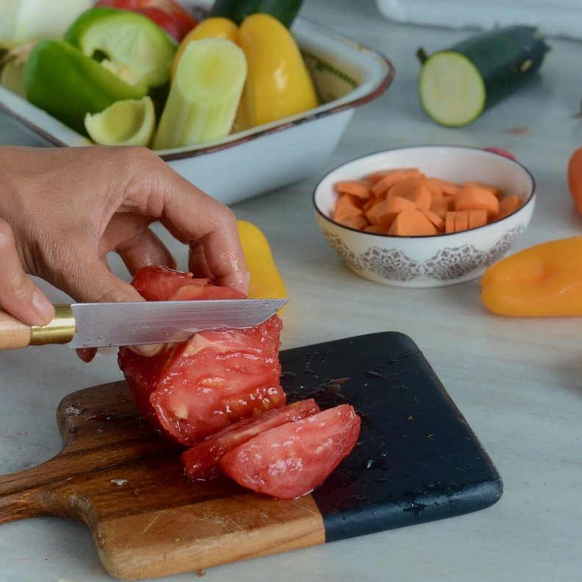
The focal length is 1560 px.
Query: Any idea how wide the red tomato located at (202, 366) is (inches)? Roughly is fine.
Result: 3 in
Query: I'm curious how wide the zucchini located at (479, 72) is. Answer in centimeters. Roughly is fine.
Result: 5 cm
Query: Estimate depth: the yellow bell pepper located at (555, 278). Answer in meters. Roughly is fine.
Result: 0.91 m
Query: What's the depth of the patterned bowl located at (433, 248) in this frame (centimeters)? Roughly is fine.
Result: 93 cm
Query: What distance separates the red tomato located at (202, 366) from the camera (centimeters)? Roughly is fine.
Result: 81 cm
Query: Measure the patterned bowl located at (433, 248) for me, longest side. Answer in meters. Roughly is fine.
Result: 0.13 m
